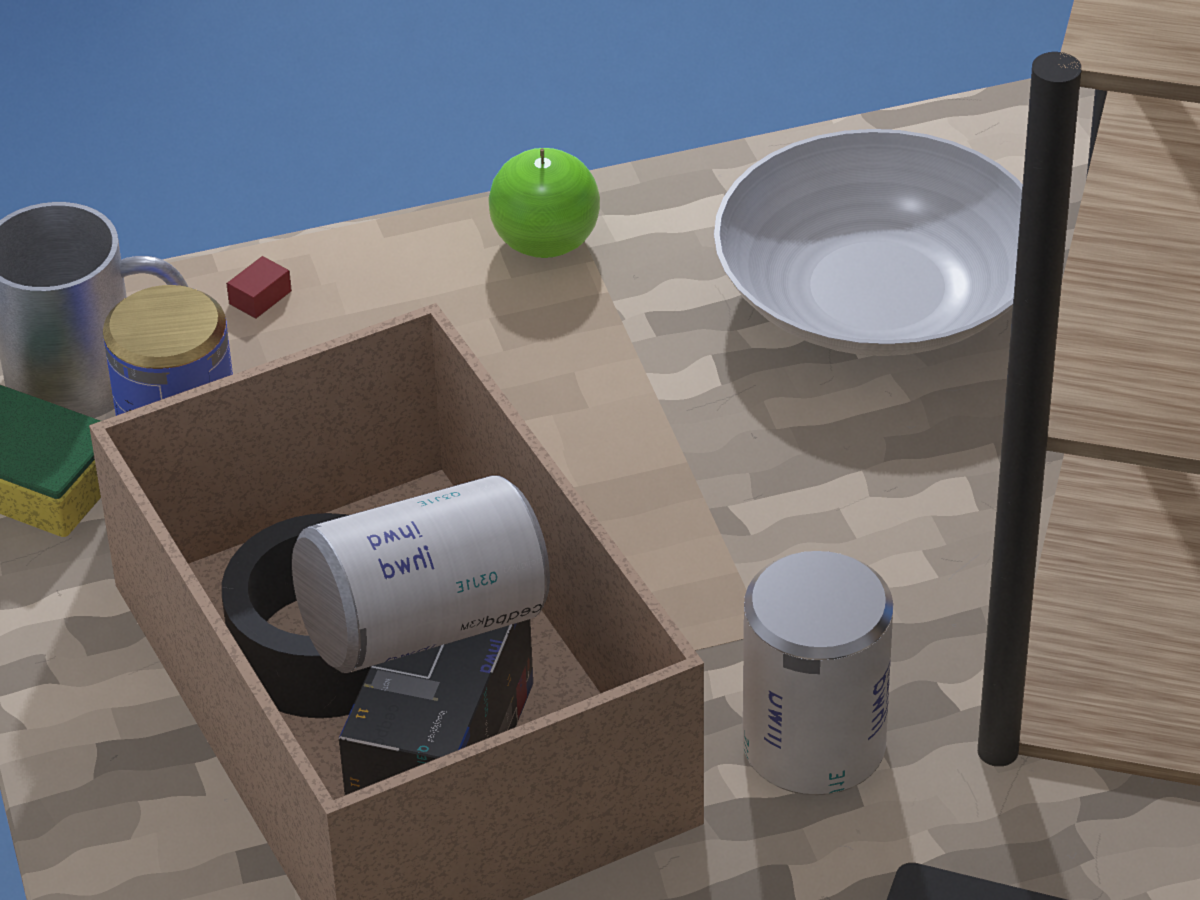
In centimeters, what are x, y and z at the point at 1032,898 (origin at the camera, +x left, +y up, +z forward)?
(-21.3, -22.0, 174.4)

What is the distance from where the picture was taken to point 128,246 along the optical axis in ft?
10.796

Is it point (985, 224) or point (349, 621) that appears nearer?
point (349, 621)

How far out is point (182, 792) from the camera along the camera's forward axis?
1.821m

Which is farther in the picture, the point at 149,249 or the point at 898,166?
the point at 149,249

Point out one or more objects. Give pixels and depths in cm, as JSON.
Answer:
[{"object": "bowl", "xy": [873, 240], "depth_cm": 211.8}, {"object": "can", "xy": [420, 573], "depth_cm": 172.1}]

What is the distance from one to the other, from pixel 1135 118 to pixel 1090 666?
28.7 cm

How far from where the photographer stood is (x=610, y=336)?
2066mm

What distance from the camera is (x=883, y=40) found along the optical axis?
137.52 inches

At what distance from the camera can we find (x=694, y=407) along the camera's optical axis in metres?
2.022

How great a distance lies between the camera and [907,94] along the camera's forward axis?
11.255ft

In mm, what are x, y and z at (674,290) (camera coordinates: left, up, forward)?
(-44, 94, 2095)

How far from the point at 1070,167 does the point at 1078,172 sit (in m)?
0.619

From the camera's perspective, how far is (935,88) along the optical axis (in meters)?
3.436

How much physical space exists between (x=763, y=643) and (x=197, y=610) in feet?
0.920

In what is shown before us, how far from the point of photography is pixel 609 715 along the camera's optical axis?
1.706 metres

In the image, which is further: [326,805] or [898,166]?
[898,166]

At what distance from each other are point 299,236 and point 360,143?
1268 mm
